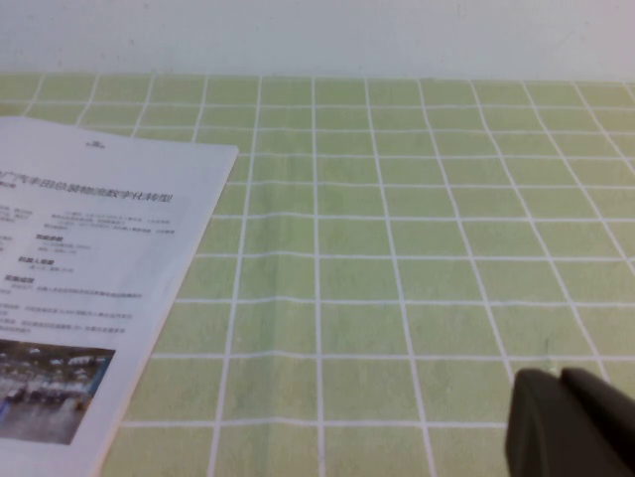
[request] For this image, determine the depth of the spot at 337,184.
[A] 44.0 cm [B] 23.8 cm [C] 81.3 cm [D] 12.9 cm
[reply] A
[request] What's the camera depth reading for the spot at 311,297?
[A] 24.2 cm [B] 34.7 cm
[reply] B
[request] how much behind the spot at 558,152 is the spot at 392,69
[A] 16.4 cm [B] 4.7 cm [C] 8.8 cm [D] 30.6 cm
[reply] C
